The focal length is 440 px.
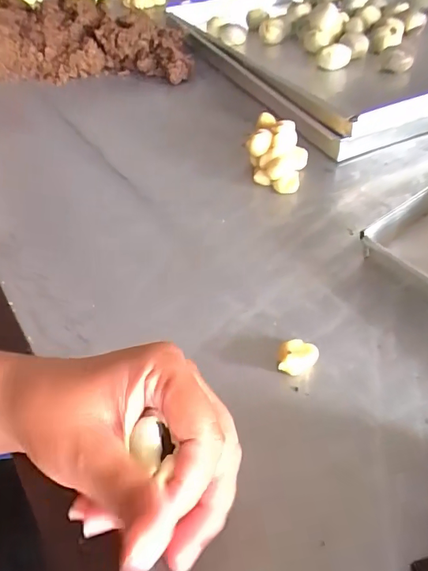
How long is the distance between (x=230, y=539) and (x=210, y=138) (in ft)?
1.384

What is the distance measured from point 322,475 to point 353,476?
18mm

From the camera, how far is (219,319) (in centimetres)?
33.6

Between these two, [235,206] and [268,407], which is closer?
[268,407]

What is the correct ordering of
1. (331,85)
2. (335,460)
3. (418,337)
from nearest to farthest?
(335,460) → (418,337) → (331,85)

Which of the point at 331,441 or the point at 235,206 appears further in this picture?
the point at 235,206

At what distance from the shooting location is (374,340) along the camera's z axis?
319 millimetres

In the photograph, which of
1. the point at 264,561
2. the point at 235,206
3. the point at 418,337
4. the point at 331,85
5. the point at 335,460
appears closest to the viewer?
the point at 264,561

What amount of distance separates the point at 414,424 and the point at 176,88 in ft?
1.758

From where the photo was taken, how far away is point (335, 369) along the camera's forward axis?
304 mm

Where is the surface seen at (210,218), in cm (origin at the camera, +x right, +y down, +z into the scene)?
(-0.3, -6.3, 41.9)

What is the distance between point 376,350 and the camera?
0.312 m

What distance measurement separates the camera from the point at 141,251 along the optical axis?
1.282ft

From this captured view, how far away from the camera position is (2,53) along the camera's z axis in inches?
25.26

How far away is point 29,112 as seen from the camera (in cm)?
60.1

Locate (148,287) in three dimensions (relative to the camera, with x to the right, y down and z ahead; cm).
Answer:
(-5.3, 0.2, 35.9)

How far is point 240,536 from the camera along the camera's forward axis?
23.2cm

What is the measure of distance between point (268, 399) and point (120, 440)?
0.393ft

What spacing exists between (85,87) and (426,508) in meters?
0.659

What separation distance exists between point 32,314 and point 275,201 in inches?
9.75

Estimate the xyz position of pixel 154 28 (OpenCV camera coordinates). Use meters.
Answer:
(-0.088, -0.384, 0.660)

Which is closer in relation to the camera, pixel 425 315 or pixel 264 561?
pixel 264 561

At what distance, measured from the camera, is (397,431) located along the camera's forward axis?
10.73 inches
